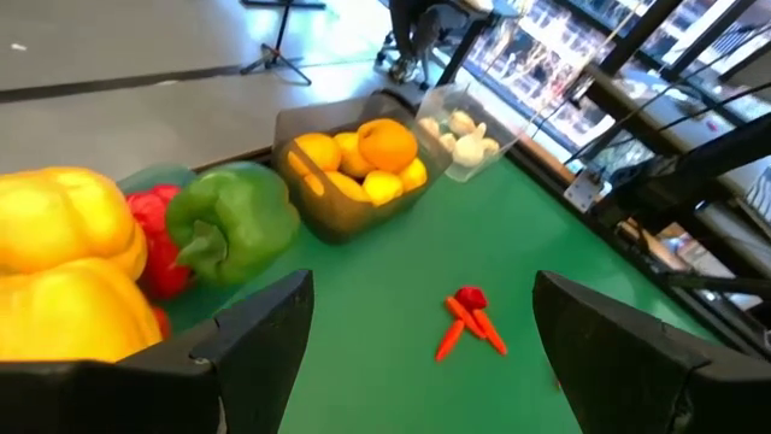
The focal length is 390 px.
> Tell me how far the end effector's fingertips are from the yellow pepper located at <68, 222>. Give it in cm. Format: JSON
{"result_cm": 19.9}
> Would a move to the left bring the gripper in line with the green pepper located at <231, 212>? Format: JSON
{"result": true}
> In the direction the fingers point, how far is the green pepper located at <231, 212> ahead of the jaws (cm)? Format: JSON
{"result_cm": 12.3}
